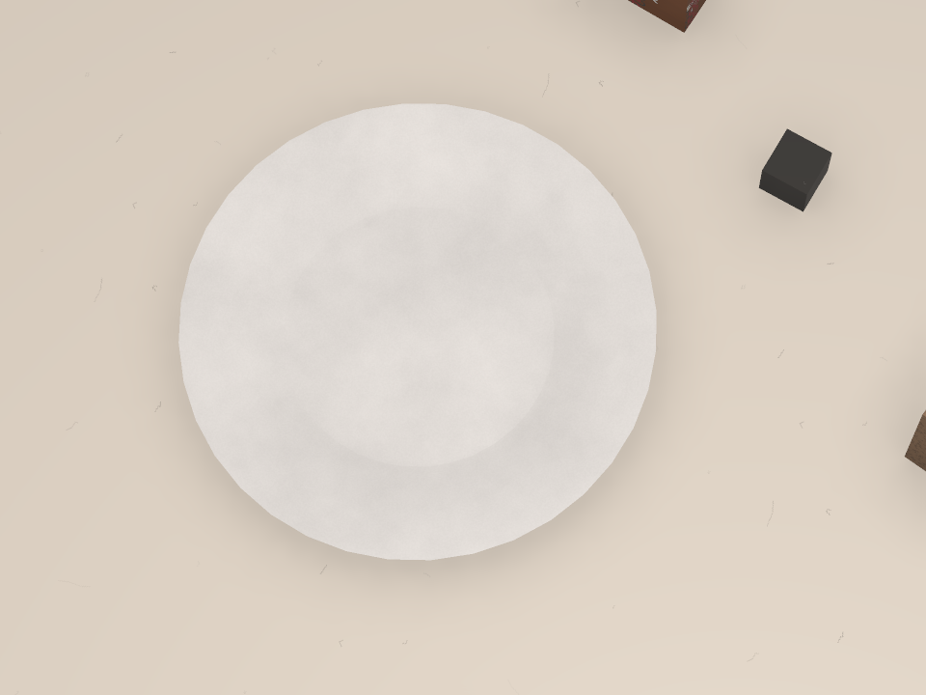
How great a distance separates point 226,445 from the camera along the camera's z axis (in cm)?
137.6

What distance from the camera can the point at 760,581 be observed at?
1.366 metres

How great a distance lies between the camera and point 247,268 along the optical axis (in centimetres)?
140.6

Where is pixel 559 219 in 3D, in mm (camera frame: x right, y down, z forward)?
(46, -60, 1408)

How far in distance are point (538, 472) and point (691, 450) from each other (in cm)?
7.3

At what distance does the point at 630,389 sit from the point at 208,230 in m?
0.213

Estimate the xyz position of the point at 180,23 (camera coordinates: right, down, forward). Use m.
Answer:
(-0.138, -0.158, 1.456)

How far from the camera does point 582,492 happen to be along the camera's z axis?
1.363 meters

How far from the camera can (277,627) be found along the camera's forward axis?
1.367m

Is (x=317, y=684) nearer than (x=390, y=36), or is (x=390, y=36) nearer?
(x=317, y=684)

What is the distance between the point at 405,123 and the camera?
1.420m

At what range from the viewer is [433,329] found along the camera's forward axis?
1.402 meters

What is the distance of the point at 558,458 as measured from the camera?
1.373 m

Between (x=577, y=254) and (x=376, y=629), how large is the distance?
0.200 metres

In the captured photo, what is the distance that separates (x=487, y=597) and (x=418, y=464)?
7.0 cm
